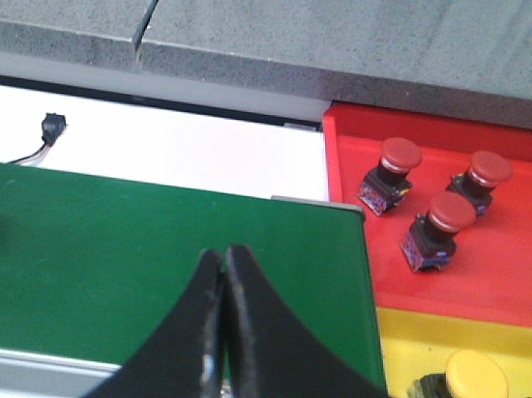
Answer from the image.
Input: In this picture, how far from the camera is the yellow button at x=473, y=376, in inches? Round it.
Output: 12 in
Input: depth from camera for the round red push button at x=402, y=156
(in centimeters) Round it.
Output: 43 cm
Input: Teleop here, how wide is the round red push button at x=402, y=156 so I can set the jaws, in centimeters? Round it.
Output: 4 cm
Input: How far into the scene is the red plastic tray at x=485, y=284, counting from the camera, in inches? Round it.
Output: 17 in
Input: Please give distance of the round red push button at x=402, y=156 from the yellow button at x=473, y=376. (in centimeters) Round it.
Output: 19 cm
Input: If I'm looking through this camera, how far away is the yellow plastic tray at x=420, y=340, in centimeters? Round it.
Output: 39 cm
